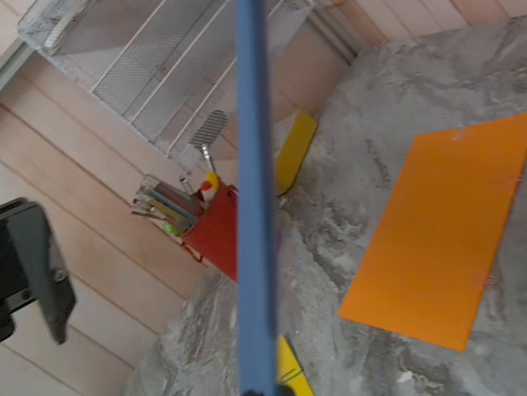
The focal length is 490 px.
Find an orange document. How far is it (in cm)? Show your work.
Pixel: (426, 264)
Endpoints: (400, 334), (469, 126)
Size in pixels = √((469 - 400)² + (334 - 126)²) = 219 px
True size ≈ 21.3 cm
Distance from the camera = focal length × true size / size in pixels = 490 × 21.3 / 219 = 47.7 cm
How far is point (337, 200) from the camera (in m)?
0.63
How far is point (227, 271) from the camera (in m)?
0.66
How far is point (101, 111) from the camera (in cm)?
78.2
